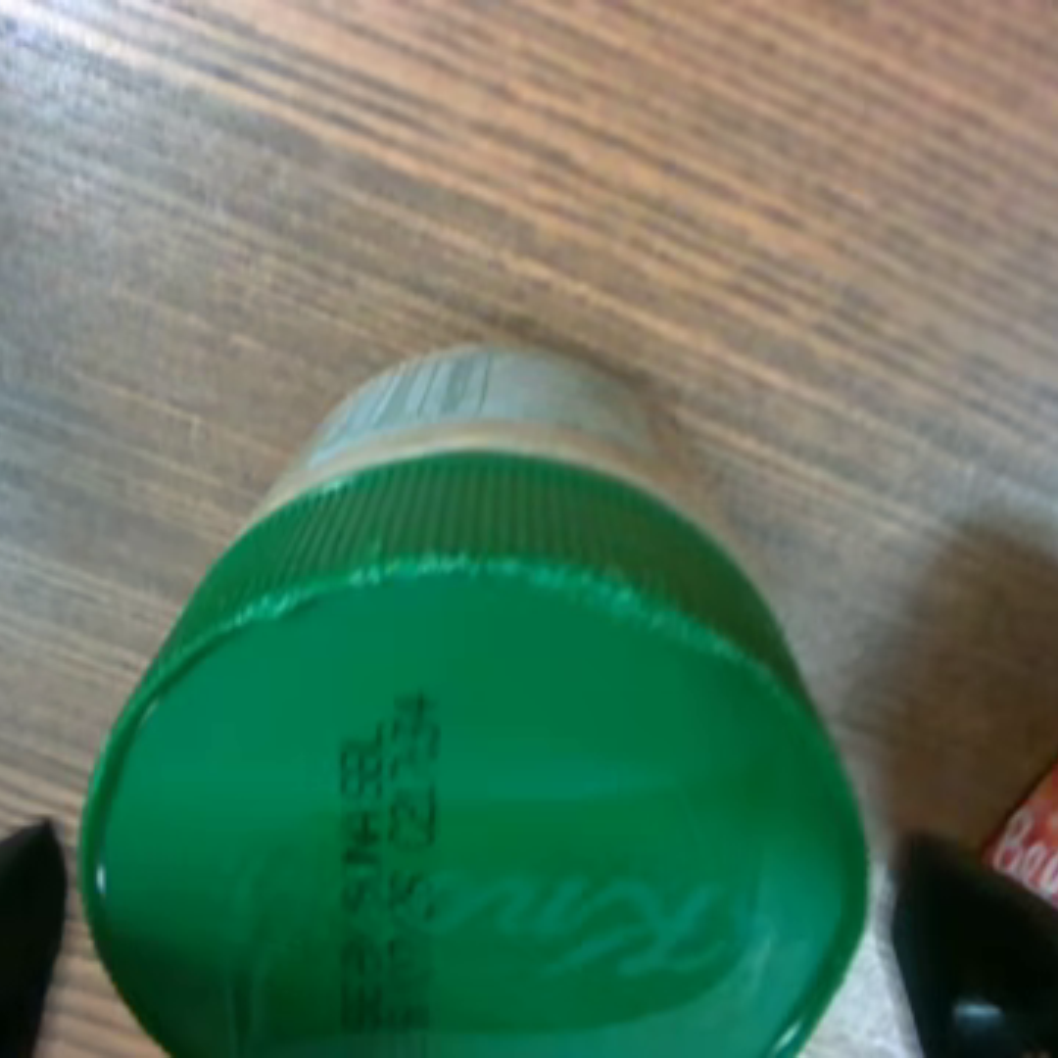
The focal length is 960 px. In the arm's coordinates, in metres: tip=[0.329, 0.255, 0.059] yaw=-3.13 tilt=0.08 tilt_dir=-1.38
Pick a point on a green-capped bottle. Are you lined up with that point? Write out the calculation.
Green-capped bottle: pixel (474, 768)
Going straight down, the gripper lands at: (476, 876)
Offset right in the image ≈ 0.000 m
Offset up in the image ≈ 0.021 m
Image right, in the arm's axes = (cos(yaw), sin(yaw)) = (cos(-3.13), sin(-3.13)) = (-1.000, -0.012)
Image up, in the arm's axes = (-sin(yaw), cos(yaw)) = (0.012, -1.000)
Move = offset right × image right + offset up × image up = 0.000 × (-1.000, -0.012) + 0.021 × (0.012, -1.000) = (0.000, -0.021) m
New position = tip + move = (0.329, 0.255) + (0.000, -0.021) = (0.329, 0.234) m
Distance to move = √(0.000² + (-0.021)²) = 0.021 m
Lined up (within 0.02 m)? 0.021 ≥ 0.02, so no
